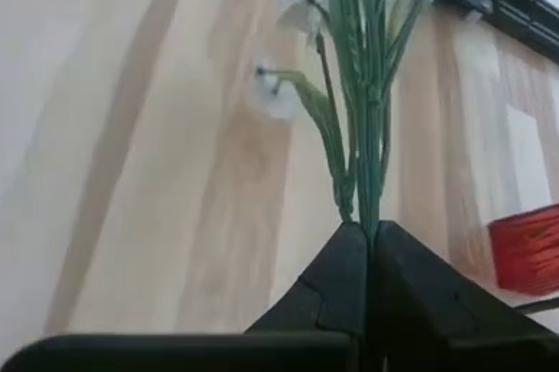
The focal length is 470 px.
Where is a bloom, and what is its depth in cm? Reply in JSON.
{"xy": [275, 98], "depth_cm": 30.7}
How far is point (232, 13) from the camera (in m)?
0.32
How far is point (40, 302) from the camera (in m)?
0.20
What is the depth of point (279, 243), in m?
0.27
